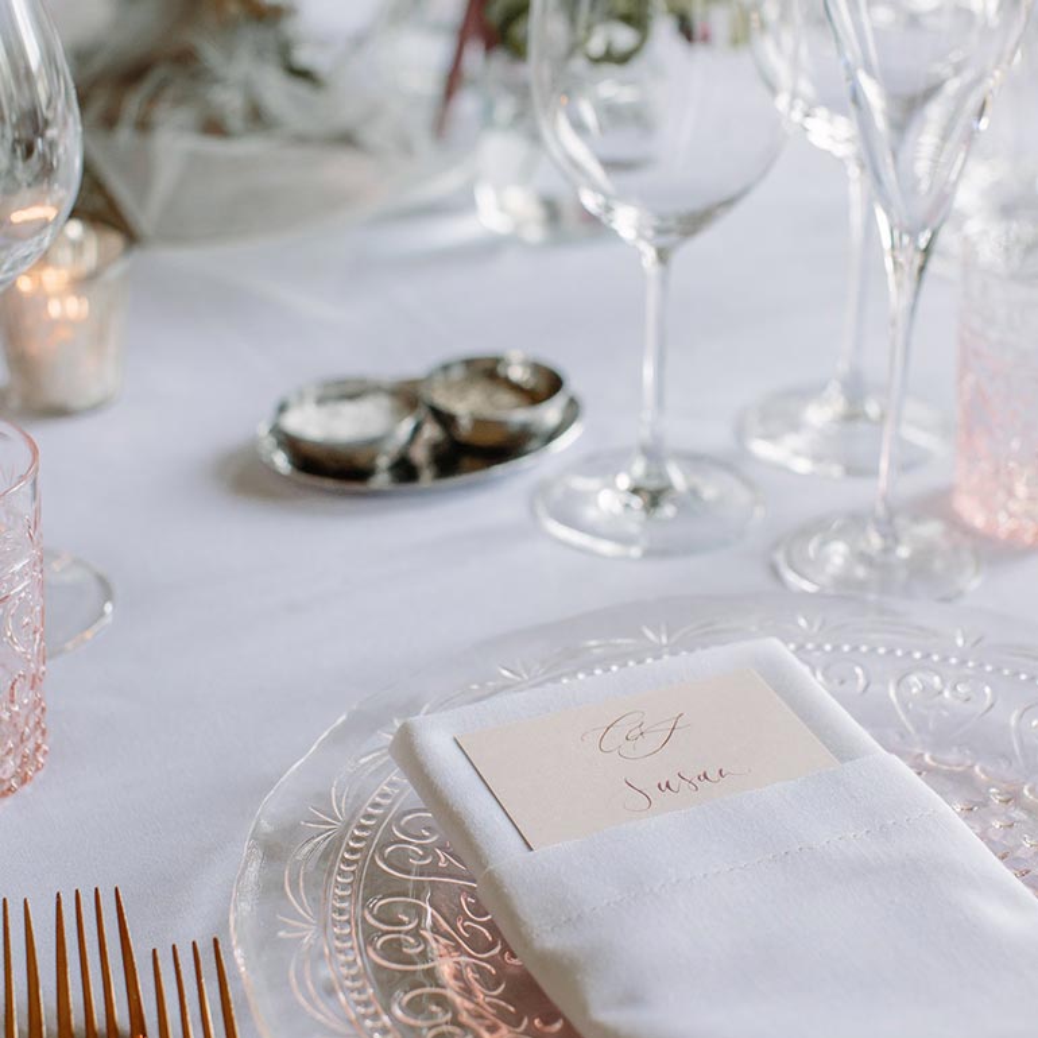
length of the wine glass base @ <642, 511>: 8 centimetres.
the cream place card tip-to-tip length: 9 centimetres.
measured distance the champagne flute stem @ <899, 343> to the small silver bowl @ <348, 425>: 20 centimetres.
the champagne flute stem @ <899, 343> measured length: 10 centimetres.
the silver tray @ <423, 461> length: 11 centimetres.
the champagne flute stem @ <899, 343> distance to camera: 73 centimetres.
